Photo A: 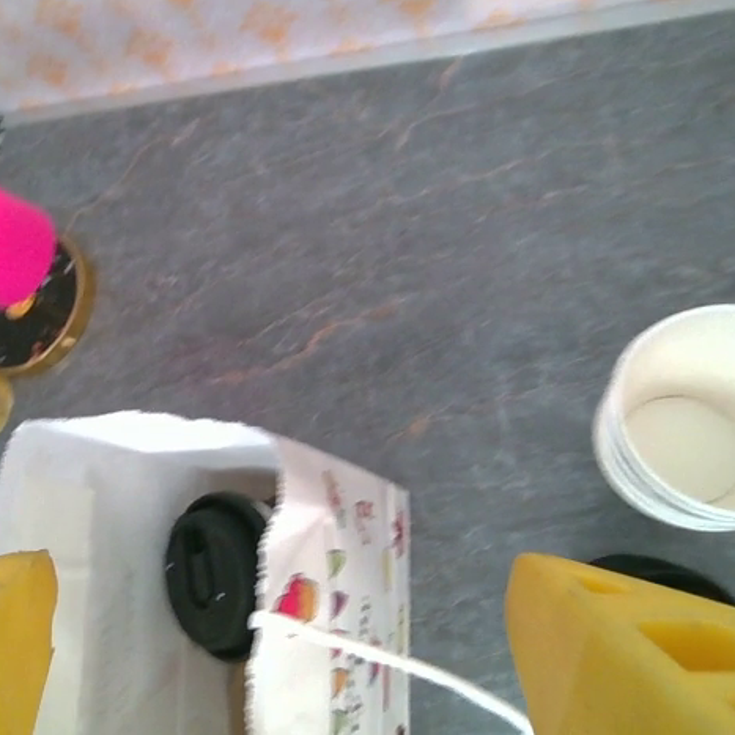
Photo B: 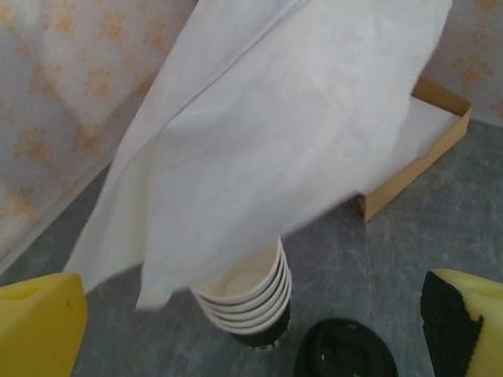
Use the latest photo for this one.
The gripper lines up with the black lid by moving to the right.
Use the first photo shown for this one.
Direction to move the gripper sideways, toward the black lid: left.
